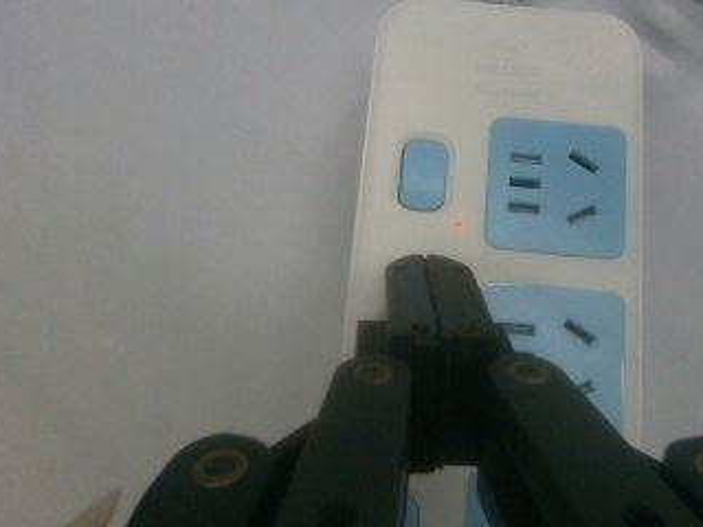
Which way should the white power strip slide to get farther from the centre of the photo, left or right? right
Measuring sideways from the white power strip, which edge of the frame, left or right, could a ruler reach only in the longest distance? left
